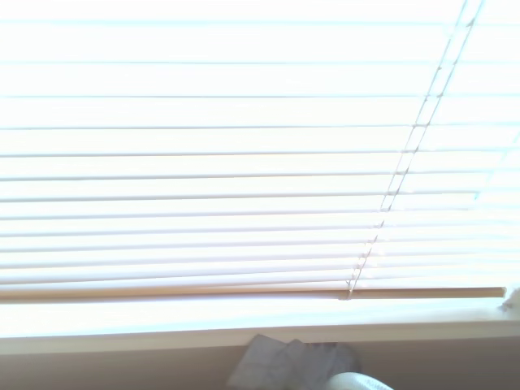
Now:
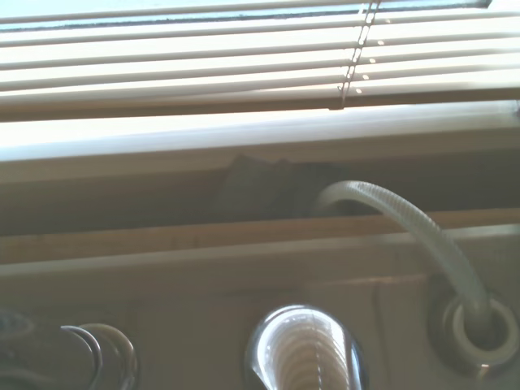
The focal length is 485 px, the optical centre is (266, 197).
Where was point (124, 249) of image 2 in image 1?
out of view
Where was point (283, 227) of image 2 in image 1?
out of view
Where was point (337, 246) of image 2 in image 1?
out of view
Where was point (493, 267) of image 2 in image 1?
out of view
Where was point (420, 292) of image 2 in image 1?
out of view
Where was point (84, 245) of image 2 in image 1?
out of view
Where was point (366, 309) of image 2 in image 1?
out of view
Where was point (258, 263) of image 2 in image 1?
out of view
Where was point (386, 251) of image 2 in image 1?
out of view
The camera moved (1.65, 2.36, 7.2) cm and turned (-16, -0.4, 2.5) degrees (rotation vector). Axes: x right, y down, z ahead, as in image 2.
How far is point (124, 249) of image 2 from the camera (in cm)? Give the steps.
In image 1: out of view, so can't triangulate
Depth by eye ~ 29.2 cm
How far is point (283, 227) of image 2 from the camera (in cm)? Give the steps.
In image 1: out of view, so can't triangulate
Depth by eye ~ 30.6 cm
